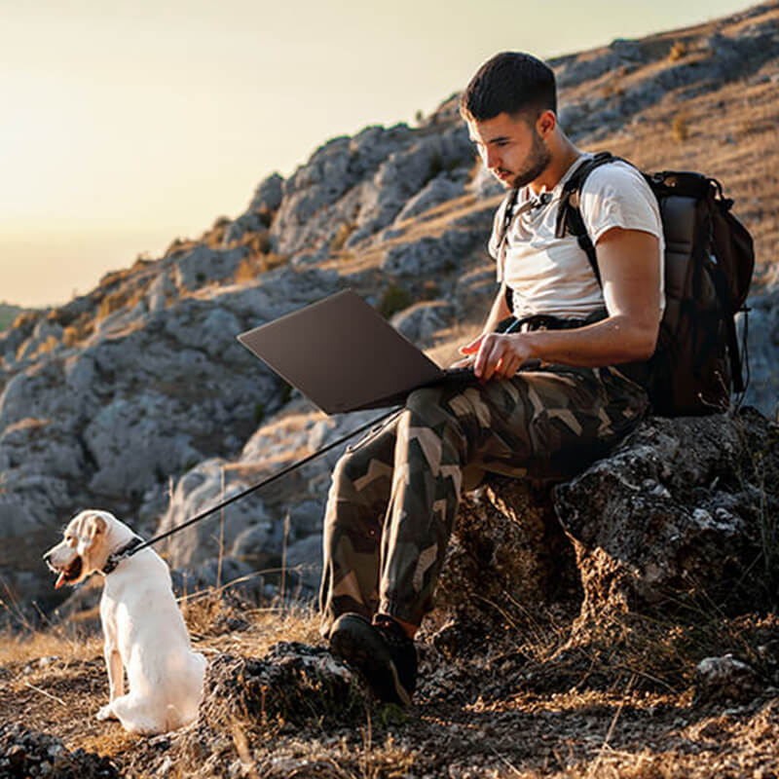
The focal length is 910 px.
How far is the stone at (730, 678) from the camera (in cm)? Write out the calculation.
Opposite edges: (695, 678), (763, 678)
Physical size ≈ 20.6 cm
Apparent size = 763 - 695 = 68 px
Depth = focal length * physical size / apparent size = 910 * 20.6 / 68 = 275.7 cm
